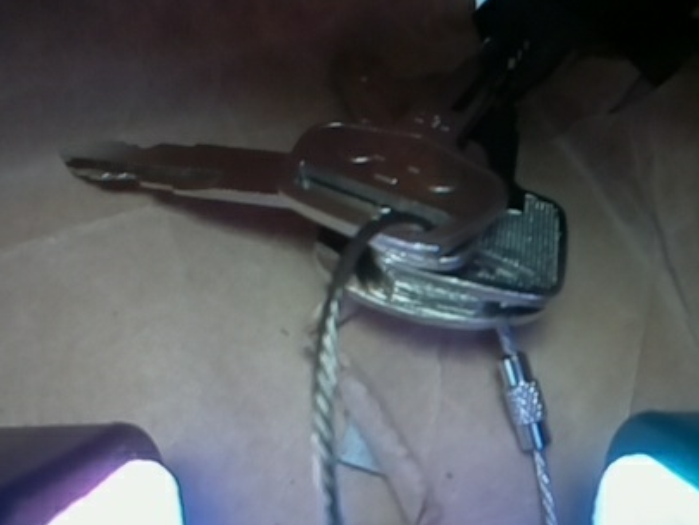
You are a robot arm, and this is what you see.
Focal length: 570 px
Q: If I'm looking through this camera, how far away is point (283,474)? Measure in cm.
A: 7.2 cm
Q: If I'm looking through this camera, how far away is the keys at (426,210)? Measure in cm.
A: 6.9 cm
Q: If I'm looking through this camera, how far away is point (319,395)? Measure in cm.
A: 7.5 cm
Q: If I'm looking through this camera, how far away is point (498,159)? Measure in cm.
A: 8.2 cm
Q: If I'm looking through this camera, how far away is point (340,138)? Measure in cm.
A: 7.8 cm
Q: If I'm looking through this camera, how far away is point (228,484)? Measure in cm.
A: 7.0 cm
